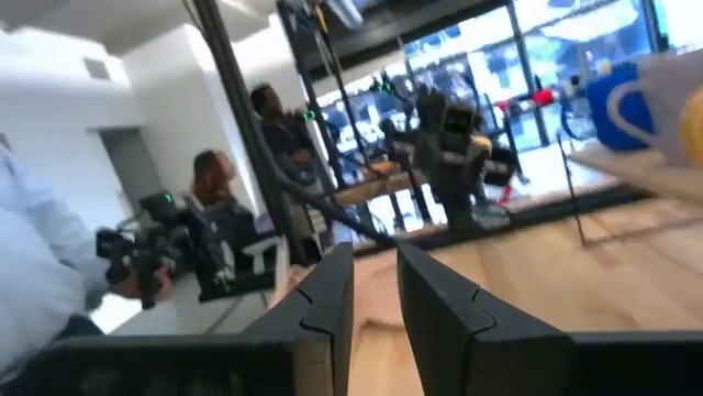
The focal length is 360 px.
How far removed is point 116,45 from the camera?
12.541 feet

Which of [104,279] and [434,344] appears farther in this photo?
[104,279]

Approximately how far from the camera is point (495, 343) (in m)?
0.056

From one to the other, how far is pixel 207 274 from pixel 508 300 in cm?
70.7

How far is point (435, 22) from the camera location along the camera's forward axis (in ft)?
12.042

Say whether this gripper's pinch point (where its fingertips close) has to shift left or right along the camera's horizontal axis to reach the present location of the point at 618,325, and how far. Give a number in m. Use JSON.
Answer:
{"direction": "right", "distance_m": 0.272}

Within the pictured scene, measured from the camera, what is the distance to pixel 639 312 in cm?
37.7

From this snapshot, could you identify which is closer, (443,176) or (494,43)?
(443,176)

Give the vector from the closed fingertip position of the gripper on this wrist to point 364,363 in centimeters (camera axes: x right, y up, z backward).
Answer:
(0.7, -18.8, -33.9)

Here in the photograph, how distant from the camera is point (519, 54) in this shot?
11.695 ft

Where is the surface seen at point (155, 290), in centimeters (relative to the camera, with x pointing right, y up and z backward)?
(-45.3, -21.2, -82.1)

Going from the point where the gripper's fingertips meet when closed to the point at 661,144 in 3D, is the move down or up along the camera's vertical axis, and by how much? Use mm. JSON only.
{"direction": "up", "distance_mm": 74}

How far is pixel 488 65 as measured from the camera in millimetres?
3641

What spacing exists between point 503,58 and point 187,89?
3.328m

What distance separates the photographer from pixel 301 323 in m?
0.060

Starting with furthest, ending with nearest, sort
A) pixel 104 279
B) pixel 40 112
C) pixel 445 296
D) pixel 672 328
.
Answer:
pixel 40 112, pixel 104 279, pixel 672 328, pixel 445 296

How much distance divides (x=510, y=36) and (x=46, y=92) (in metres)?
4.331

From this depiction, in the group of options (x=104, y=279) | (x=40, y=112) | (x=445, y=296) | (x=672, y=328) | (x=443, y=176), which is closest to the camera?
(x=445, y=296)

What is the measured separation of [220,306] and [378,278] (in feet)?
1.651

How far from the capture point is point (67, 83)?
3281mm

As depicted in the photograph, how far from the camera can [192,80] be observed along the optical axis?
3780 mm

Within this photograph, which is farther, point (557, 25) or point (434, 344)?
point (557, 25)

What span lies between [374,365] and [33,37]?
164.59 inches

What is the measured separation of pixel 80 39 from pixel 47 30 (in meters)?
0.330

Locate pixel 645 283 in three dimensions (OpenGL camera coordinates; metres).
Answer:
(0.353, -0.100, -0.421)

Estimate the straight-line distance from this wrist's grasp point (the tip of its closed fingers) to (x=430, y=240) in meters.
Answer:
0.643

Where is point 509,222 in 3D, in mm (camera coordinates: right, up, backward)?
(313, -46, -699)
